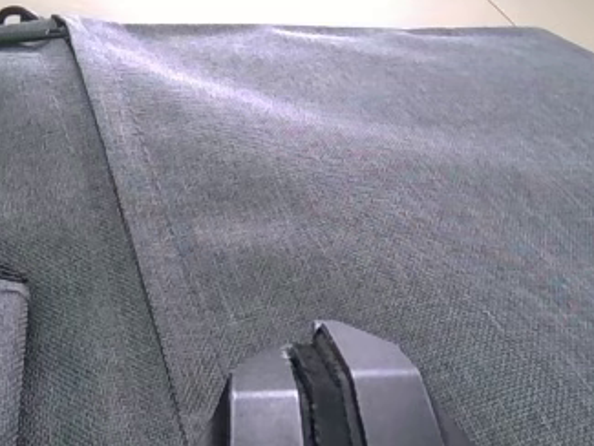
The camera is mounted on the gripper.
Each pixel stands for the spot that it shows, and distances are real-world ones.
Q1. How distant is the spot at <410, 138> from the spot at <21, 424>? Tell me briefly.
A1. 11.7 cm

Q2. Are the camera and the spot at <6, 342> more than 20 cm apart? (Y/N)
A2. N.

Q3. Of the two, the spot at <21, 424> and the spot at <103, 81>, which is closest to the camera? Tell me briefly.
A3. The spot at <21, 424>, I think.

